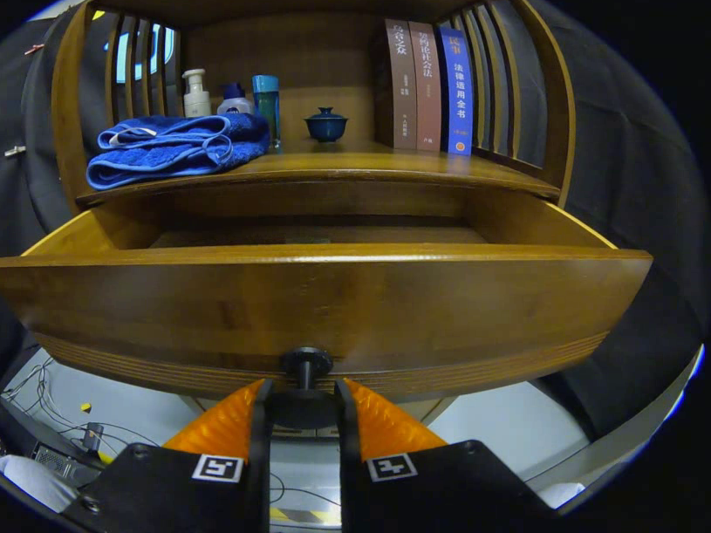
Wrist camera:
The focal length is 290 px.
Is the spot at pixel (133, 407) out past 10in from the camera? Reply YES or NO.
YES.
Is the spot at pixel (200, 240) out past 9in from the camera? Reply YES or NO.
YES.
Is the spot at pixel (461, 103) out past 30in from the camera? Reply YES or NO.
NO.
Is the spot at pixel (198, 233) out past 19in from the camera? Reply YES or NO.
NO.
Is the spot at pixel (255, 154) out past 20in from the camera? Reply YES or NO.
NO.
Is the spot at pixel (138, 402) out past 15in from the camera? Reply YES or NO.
YES.
